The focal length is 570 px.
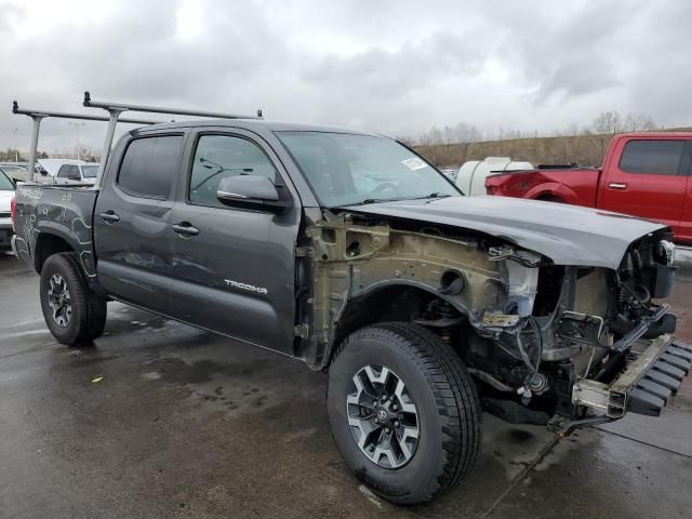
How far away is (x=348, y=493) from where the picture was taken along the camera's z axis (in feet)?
9.47

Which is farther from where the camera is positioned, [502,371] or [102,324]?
[102,324]

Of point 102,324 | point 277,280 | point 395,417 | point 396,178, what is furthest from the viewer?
point 102,324

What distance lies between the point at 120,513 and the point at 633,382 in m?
2.40

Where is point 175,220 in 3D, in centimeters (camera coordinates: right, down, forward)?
(-113, -26, 380)

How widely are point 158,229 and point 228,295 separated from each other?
83cm

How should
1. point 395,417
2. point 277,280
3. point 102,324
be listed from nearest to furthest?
1. point 395,417
2. point 277,280
3. point 102,324

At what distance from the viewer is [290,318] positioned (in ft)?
10.5

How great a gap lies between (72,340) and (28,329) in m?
1.13

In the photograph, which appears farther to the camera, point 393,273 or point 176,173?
point 176,173

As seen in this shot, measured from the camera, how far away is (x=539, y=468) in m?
3.12

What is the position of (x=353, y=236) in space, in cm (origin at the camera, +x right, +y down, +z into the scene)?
(4, -12, 302)

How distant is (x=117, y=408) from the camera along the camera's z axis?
386 centimetres

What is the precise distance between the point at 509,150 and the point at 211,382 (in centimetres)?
5367

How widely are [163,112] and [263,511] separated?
3.77 metres

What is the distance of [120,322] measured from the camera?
5.98 m

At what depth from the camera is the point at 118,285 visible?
173 inches

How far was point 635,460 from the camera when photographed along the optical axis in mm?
3203

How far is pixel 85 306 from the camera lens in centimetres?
486

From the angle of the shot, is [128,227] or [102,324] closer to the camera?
[128,227]

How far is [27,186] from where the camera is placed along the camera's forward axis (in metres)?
5.37

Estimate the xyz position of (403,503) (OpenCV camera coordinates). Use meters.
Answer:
(0.27, 1.15, 2.69)

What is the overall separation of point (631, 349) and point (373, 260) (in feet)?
4.69
